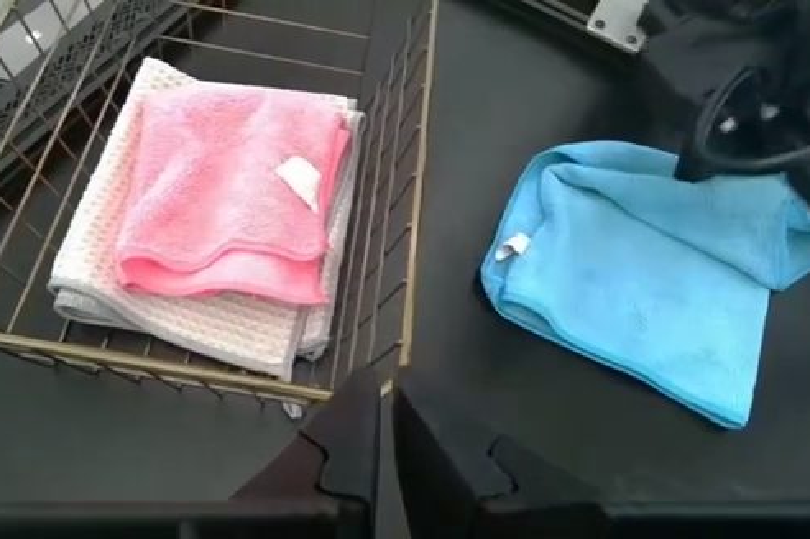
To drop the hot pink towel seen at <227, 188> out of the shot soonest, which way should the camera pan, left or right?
right

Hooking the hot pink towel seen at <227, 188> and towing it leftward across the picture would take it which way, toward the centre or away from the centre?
away from the centre

